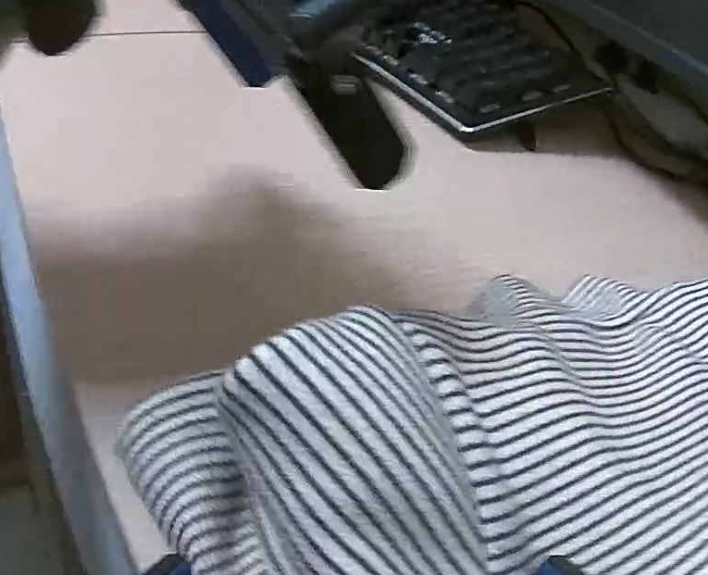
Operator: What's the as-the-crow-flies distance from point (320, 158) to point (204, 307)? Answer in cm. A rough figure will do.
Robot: 14 cm
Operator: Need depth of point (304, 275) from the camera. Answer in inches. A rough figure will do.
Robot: 11 in
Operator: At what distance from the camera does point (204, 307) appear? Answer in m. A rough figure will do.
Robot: 0.26 m
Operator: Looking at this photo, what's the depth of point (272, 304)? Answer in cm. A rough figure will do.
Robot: 27 cm
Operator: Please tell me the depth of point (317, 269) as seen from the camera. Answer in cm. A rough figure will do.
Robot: 29 cm
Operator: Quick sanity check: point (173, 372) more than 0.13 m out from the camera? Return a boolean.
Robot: true
